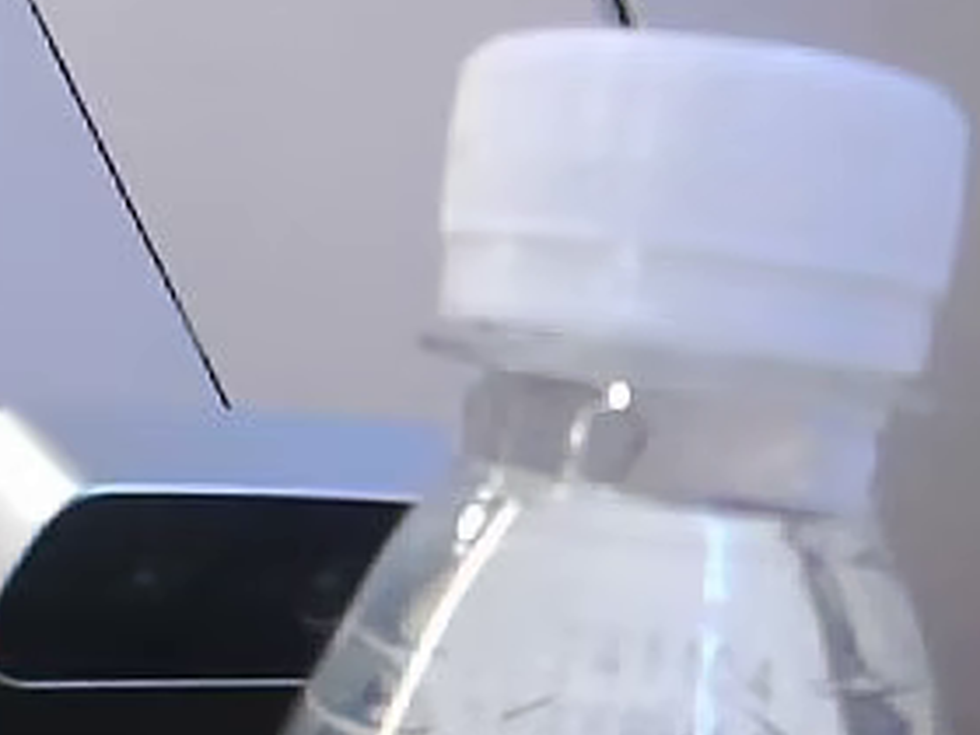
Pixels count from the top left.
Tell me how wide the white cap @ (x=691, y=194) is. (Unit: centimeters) approx. 1.7 cm
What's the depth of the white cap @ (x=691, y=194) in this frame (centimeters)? approx. 9.4 cm
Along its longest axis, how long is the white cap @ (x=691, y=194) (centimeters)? approx. 3.0 cm
